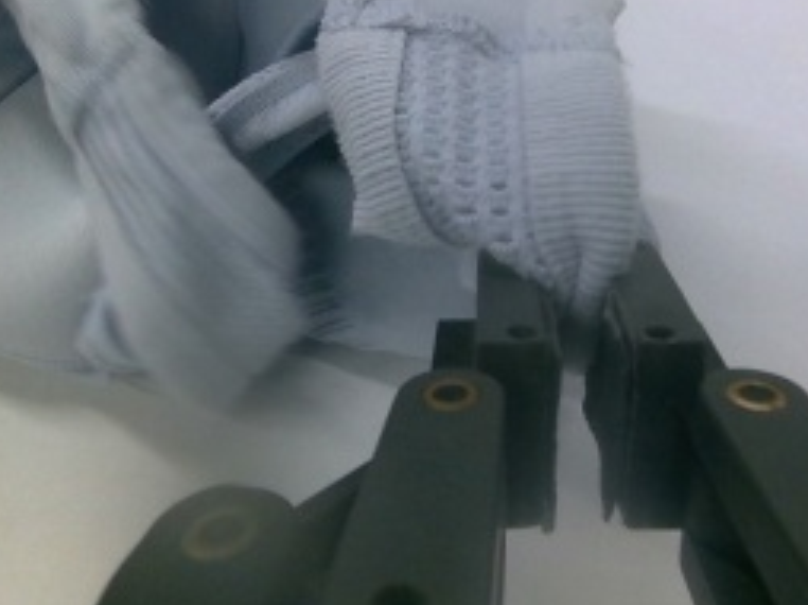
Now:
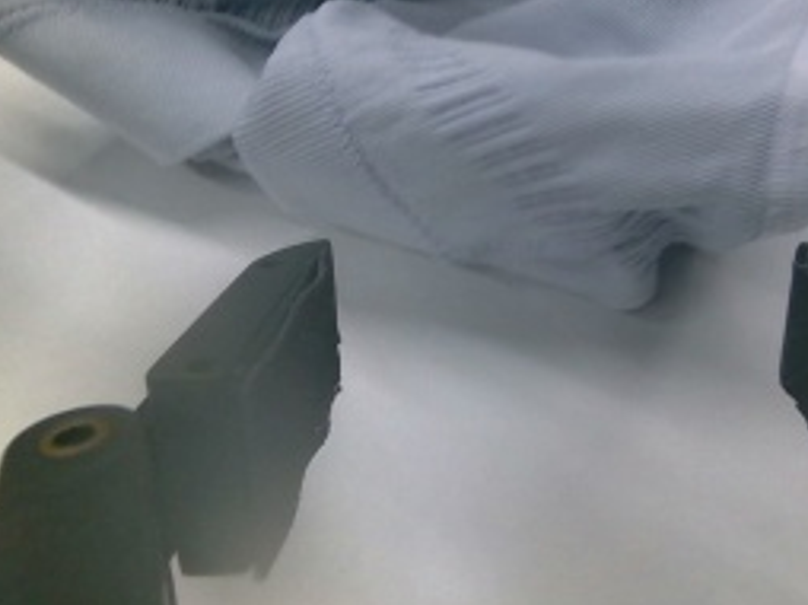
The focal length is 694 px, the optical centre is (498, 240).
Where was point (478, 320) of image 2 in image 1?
hidden
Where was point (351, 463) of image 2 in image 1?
hidden
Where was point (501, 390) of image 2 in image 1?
hidden
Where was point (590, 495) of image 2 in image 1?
hidden
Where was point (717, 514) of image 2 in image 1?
out of view
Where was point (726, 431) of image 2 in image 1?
out of view
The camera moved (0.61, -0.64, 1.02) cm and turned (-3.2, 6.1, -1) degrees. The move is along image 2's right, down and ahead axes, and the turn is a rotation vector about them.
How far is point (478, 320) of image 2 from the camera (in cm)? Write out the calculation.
Match in image 1: hidden, so can't triangulate
Depth by eye ≈ 18.7 cm
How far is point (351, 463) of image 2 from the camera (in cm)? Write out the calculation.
Match in image 1: hidden, so can't triangulate
Depth by eye ≈ 16.2 cm
